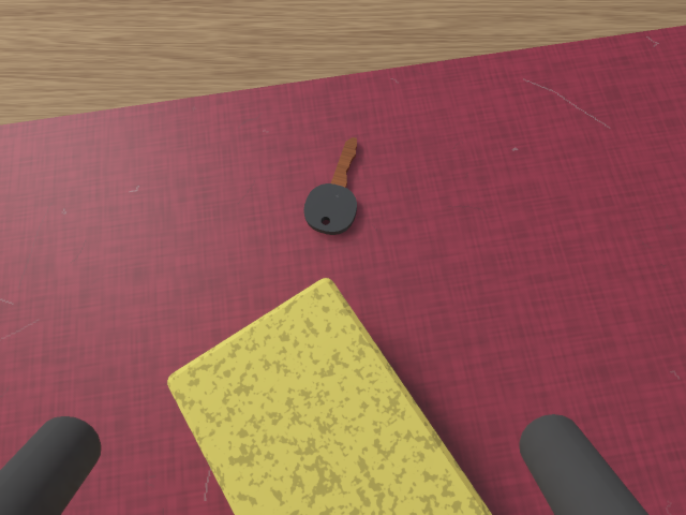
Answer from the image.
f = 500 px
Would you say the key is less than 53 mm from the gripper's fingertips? No
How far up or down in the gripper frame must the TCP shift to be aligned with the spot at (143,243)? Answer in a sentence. It's 14 mm up.
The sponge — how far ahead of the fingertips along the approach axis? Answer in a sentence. That'd be 45 mm.
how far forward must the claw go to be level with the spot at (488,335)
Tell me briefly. 92 mm from the fingertips.
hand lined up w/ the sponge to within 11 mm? No
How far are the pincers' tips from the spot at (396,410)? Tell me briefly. 56 mm, roughly.
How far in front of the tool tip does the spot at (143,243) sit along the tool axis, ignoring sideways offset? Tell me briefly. Around 123 mm to go.
